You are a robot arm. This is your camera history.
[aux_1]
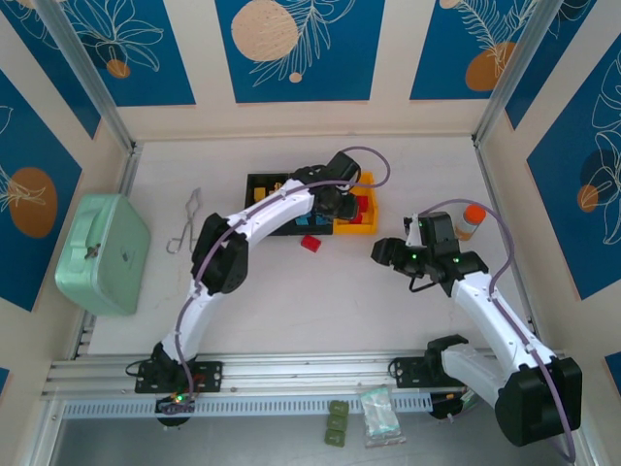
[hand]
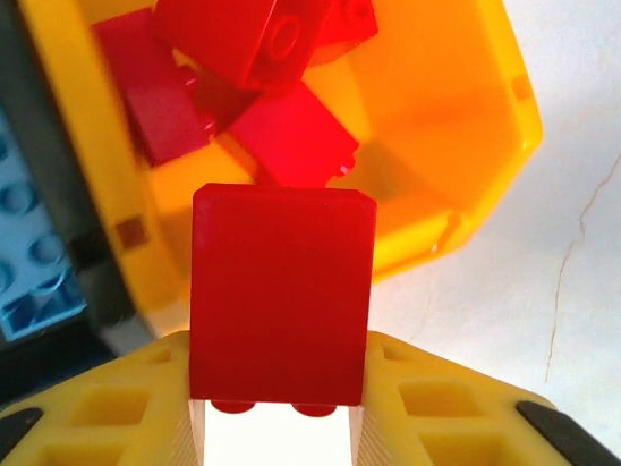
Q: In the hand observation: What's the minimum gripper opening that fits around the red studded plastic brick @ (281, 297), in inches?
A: 1.2 inches
